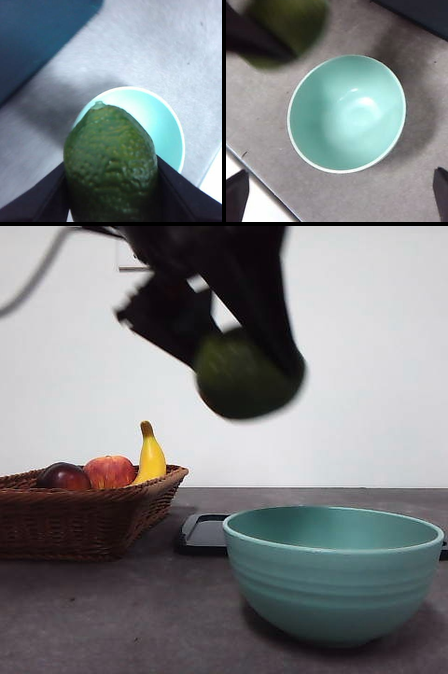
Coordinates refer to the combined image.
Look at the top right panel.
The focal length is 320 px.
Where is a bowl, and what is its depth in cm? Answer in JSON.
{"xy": [346, 112], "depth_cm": 36.4}
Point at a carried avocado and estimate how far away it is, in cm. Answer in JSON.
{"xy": [286, 22], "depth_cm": 19.2}
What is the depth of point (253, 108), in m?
0.411
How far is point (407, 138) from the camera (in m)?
0.337
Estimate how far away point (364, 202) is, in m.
0.330
